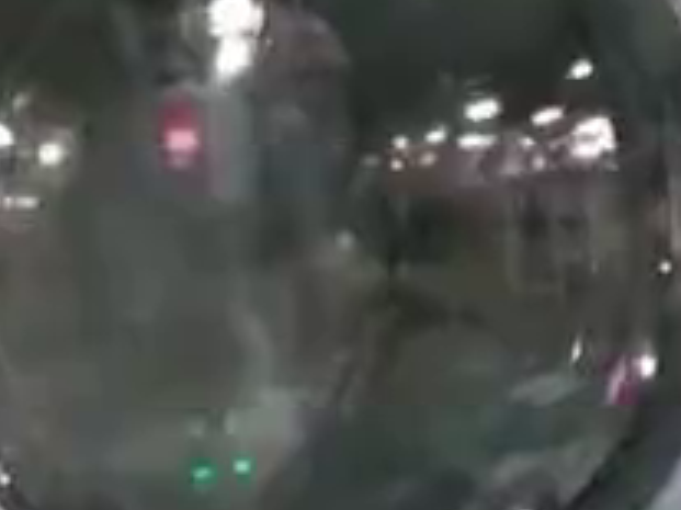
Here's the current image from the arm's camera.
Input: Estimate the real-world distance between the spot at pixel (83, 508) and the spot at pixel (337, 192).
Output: Somewhere around 23 cm.
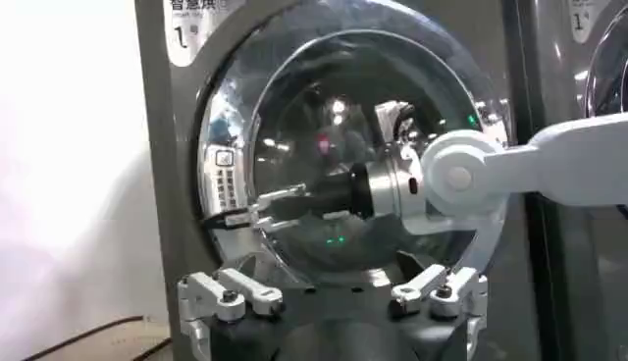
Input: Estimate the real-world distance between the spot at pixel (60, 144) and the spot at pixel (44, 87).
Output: Somewhere around 19 cm.
